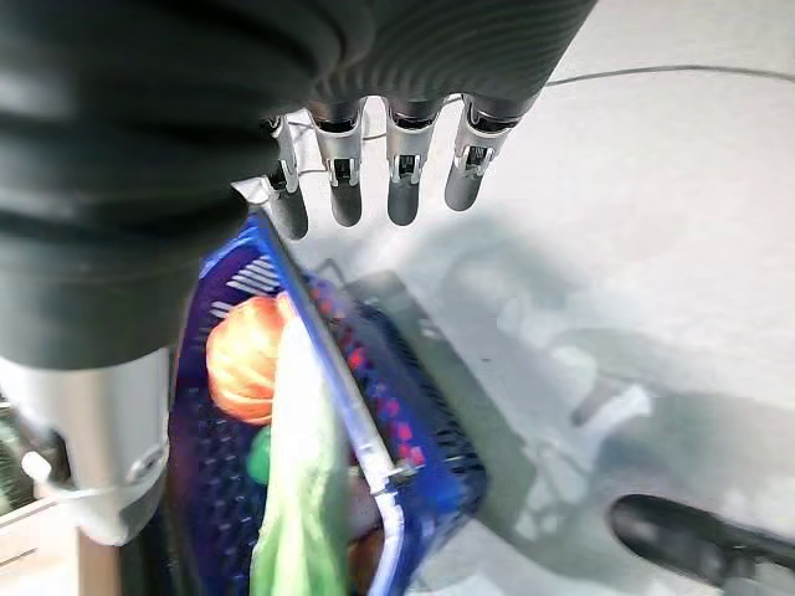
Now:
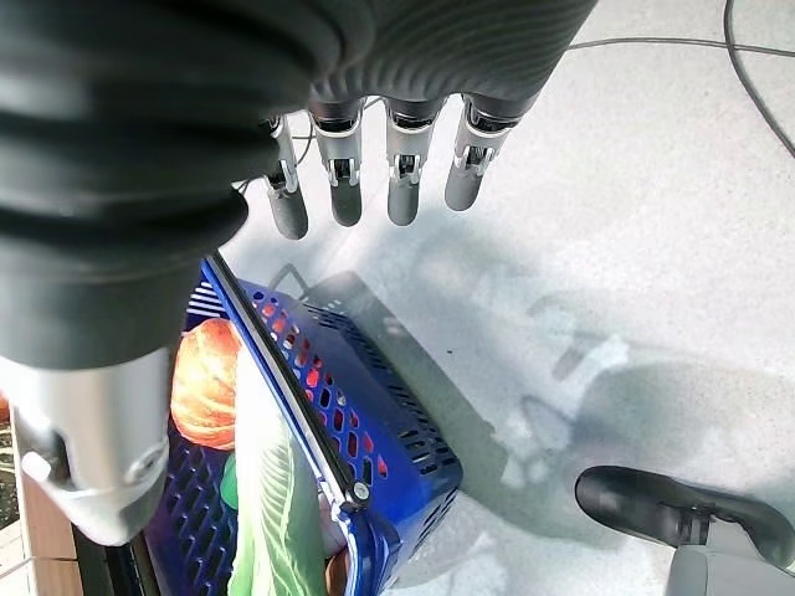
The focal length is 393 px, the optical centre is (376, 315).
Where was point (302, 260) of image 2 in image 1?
[343, 255]
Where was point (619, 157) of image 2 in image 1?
[682, 181]
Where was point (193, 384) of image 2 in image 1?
[236, 354]
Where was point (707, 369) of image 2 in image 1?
[759, 404]
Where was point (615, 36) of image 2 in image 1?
[686, 63]
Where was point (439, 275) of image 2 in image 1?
[481, 283]
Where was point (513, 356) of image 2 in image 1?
[552, 372]
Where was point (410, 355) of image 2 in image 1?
[443, 360]
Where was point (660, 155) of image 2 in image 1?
[725, 184]
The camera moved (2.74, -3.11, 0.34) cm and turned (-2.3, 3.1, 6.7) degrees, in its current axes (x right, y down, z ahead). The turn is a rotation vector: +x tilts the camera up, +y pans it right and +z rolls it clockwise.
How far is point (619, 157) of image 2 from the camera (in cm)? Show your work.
Match in image 1: (682, 181)
Lens distortion: small
Without the rotation = (682, 181) rotated by (2.3, -3.1, -6.7) degrees = (636, 136)
Parallax in y = 136 - 157 = -21 px
Pixels from centre = 136 - 315 = -179 px
Depth = (focal length × move down - pixels from centre × move ahead) / parallax = (393 × (-3.11) - (-179) × 0.34) / (-21) = (-1222.23 - (-60.86)) / (-21) = -1161.37 / (-21) = 55.3 cm
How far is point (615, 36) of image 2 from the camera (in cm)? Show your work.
Match in image 1: (686, 63)
Lens distortion: small
Without the rotation = (686, 63) rotated by (2.3, -3.1, -6.7) degrees = (629, 17)
Parallax in y = 17 - 36 = -19 px
Pixels from centre = 17 - 315 = -298 px
Depth = (focal length × move down - pixels from centre × move ahead) / parallax = (393 × (-3.11) - (-298) × 0.34) / (-19) = (-1222.23 - (-101.32)) / (-19) = -1120.91 / (-19) = 59.0 cm
